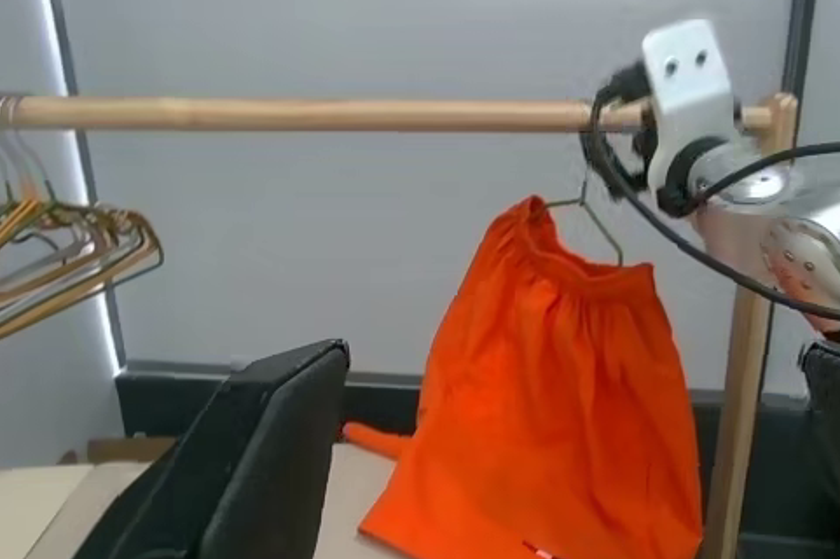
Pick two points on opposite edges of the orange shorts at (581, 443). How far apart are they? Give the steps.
Physical size ≈ 27.9 cm
Edges: (429, 353), (701, 514)
Size in pixels = √((701 − 429)² + (514 − 353)²) = 316 px
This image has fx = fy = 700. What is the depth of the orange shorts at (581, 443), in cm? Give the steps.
Distance = focal length × physical size ÷ size in pixels = 700 × 27.9 ÷ 316 = 61.8 cm
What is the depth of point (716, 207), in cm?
38.1
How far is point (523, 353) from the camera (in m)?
0.598
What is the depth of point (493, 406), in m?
0.610
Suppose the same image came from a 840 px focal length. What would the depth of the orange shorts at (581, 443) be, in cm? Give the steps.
Distance = focal length × physical size ÷ size in pixels = 840 × 27.9 ÷ 316 = 74.2 cm
